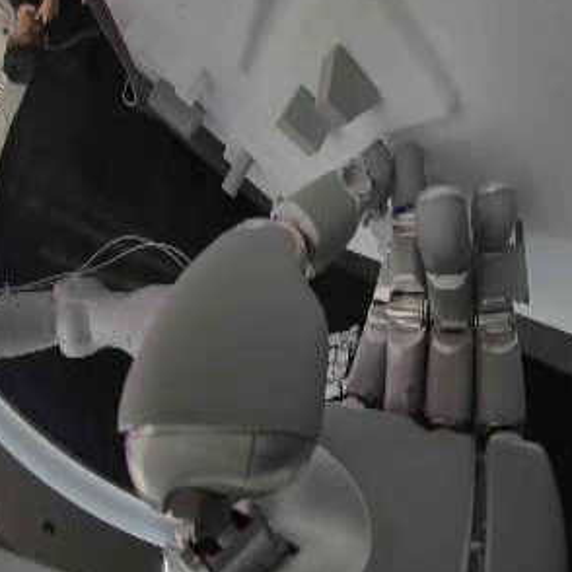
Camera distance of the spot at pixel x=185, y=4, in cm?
10.1 centimetres
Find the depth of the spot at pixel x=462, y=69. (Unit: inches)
2.2 inches
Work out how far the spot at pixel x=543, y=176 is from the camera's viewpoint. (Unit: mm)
59 millimetres
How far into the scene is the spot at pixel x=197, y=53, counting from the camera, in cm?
14.5 centimetres
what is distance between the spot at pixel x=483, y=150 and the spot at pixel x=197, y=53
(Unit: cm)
17.1 centimetres
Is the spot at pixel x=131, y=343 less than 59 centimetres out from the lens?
yep
